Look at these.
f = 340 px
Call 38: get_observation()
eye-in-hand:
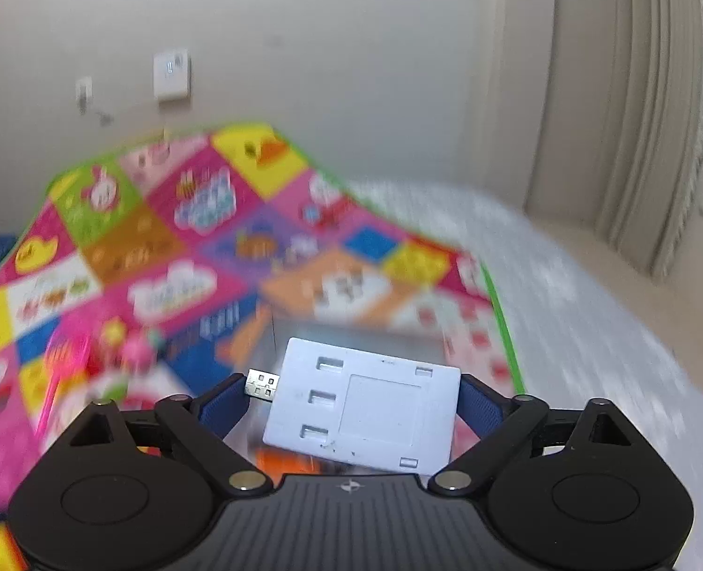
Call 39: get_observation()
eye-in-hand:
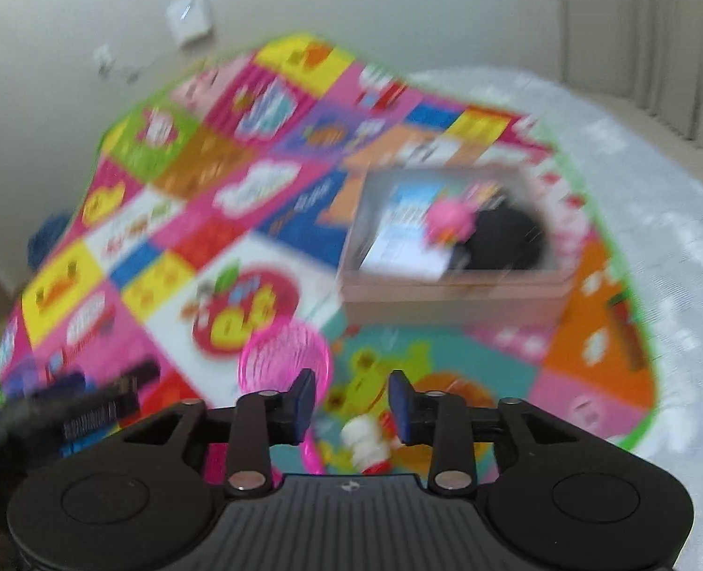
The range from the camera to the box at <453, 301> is 28 centimeters.
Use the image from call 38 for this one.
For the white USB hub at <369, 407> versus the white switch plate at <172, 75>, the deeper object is the white switch plate.
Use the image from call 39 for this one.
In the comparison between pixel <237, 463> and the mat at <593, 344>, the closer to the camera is pixel <237, 463>.
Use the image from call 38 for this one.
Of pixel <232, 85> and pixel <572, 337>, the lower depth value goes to pixel <572, 337>.
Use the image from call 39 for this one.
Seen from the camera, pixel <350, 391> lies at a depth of 29 centimeters.
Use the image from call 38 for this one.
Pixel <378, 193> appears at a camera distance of 102 centimeters.
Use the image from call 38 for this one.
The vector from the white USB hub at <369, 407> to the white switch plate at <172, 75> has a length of 128 centimeters.
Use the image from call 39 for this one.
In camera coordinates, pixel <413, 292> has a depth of 28 centimeters.
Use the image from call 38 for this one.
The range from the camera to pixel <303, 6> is 89 centimeters.
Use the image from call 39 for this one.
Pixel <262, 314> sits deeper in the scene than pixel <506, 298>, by 10 centimeters.
